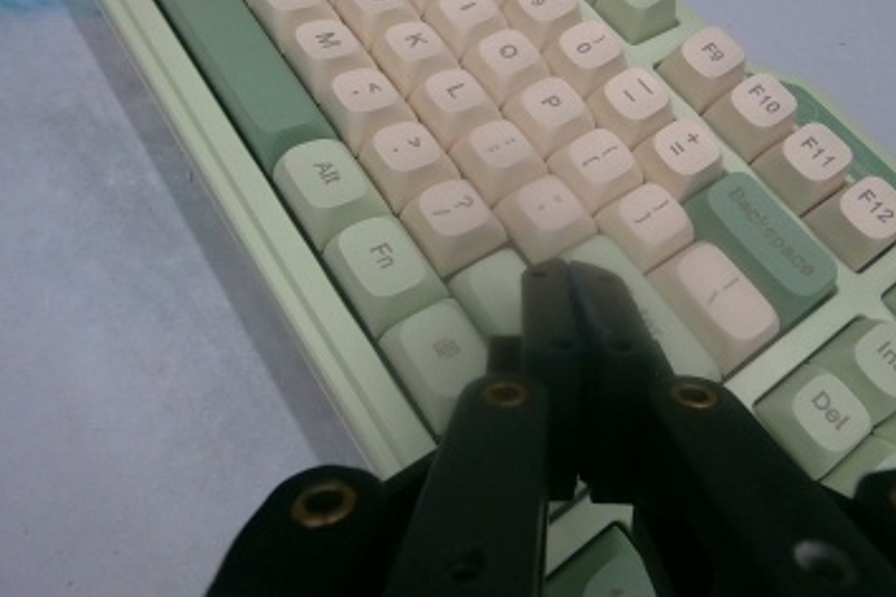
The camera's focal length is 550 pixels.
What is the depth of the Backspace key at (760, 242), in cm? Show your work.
Physical span ≈ 3.5 cm
Endpoints: (714, 185), (813, 307)
Span in pixels = √((813 − 714)² + (307 − 185)²) = 157 px
Distance from the camera = focal length × physical span / span in pixels = 550 × 3.5 / 157 = 12.3 cm
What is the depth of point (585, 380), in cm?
7.8
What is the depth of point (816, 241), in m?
0.123
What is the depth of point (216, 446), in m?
0.115
